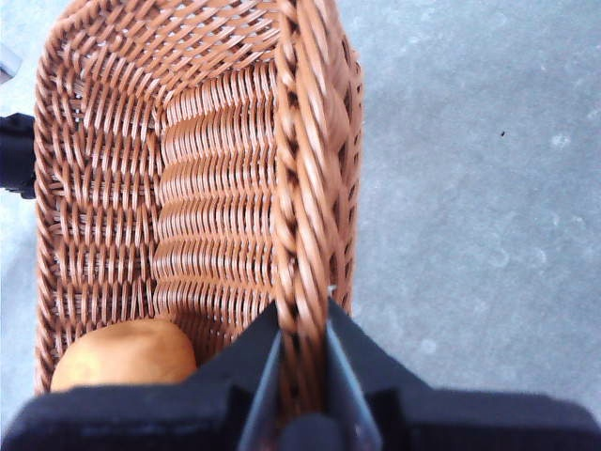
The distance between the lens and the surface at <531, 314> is 29.8 cm.
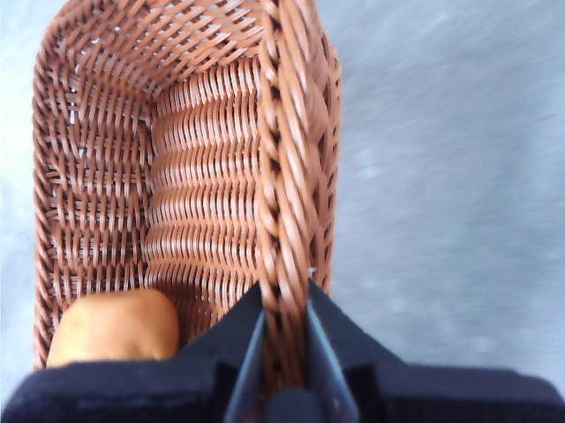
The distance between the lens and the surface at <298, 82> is 10.8 cm.
